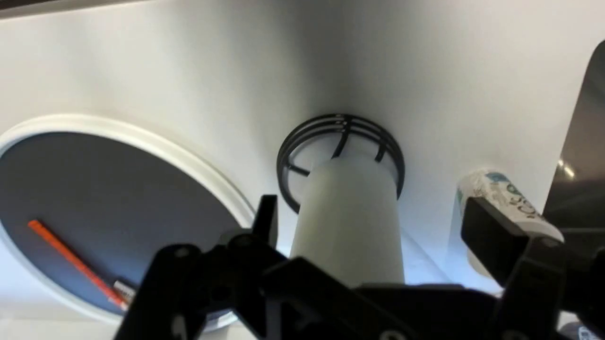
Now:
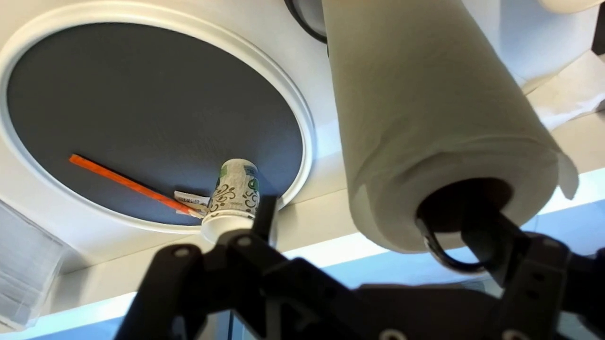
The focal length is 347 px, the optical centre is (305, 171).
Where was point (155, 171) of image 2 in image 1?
[105, 258]
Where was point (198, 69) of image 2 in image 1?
[184, 195]
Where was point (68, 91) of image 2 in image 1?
[60, 172]
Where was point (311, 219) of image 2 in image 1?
out of view
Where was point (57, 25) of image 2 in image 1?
[78, 128]
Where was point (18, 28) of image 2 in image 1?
[43, 114]
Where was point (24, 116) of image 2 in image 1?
[7, 177]
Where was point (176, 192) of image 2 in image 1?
[117, 282]
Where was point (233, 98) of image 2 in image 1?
[205, 225]
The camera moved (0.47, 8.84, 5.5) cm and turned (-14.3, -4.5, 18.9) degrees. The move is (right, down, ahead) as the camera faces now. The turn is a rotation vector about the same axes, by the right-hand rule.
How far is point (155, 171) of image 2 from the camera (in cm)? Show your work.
Same point in image 1: (105, 258)
Lens distortion: small
Without the rotation = (105, 258) rotated by (14.3, 4.5, -18.9) degrees = (170, 220)
Parallax in y = 220 − 171 = 49 px
Pixels from centre = 220 − 171 = 49 px
Depth = (focal length × move down − pixels from centre × move ahead) ÷ parallax = (347 × 8.84 − 49 × 5.5) ÷ 49 = (3067.48 − 269.5) ÷ 49 = 2797.98 ÷ 49 = 57.1 cm
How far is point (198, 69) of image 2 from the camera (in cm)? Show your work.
Same point in image 1: (184, 195)
Lens distortion: small
Without the rotation = (184, 195) rotated by (14.3, 4.5, -18.9) degrees = (213, 143)
Parallax in y = 143 − 69 = 74 px
Pixels from centre = 143 − 171 = -28 px
Depth = (focal length × move down − pixels from centre × move ahead) ÷ parallax = (347 × 8.84 − (-28) × 5.5) ÷ 74 = (3067.48 − (-154)) ÷ 74 = 3221.48 ÷ 74 = 43.5 cm
